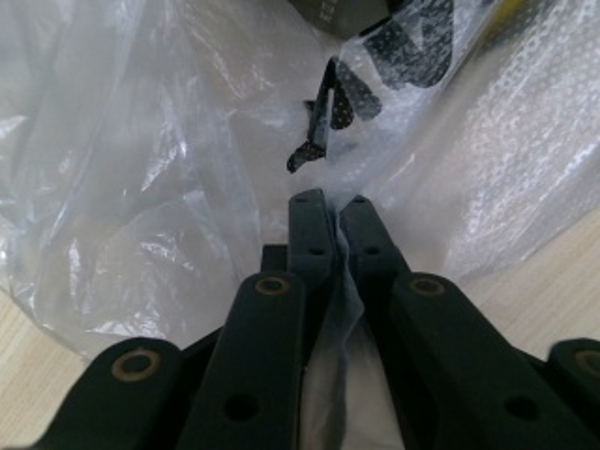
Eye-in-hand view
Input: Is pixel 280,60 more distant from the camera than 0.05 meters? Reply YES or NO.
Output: YES
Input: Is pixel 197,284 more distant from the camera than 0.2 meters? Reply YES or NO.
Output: NO
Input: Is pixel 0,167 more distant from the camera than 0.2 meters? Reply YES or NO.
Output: NO
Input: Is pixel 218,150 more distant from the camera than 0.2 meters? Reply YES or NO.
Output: NO
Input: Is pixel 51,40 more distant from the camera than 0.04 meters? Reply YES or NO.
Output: YES
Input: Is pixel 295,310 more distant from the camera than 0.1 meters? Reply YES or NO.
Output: NO
